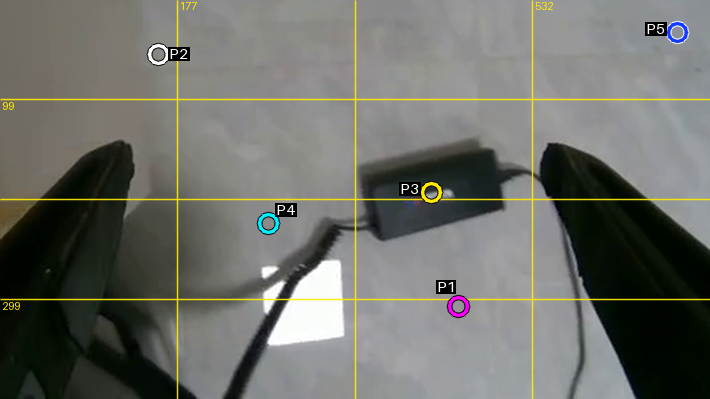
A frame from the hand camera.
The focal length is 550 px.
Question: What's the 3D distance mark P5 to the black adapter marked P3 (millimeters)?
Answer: About 532 millimeters.

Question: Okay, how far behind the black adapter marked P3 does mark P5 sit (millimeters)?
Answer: About 150 millimeters.

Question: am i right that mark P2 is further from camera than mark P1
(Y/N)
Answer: N.

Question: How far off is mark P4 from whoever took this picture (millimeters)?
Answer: About 801 millimeters.

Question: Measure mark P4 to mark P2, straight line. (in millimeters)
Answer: About 290 millimeters.

